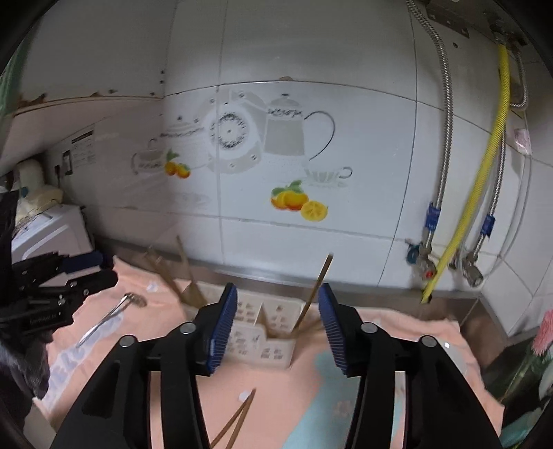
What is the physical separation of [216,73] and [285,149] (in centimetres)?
18.9

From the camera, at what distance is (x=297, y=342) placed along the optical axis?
404mm

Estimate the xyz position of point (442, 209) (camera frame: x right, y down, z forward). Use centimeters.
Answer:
(30.2, -4.6, 29.7)

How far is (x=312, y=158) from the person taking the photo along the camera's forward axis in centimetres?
32.1

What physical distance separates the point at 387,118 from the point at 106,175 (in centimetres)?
65.1

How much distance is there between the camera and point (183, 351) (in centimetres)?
6.5

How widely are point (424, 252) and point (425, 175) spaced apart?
135 millimetres

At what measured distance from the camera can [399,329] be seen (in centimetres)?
38.0

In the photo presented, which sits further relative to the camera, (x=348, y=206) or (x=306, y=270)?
(x=306, y=270)

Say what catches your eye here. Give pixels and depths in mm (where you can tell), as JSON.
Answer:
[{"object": "metal fork-like utensil", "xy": [90, 331]}, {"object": "towel", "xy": [304, 397], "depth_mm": 291}]

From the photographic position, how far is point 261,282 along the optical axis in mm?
421

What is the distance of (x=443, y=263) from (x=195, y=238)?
0.528 meters

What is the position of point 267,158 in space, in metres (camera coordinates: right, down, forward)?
(-0.014, -0.126, 0.336)

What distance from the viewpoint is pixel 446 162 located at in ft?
0.757

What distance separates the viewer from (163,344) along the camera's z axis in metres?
0.068

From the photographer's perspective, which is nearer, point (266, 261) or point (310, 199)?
point (310, 199)

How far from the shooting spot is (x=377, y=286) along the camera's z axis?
1.306 ft

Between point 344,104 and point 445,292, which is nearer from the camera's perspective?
point 344,104
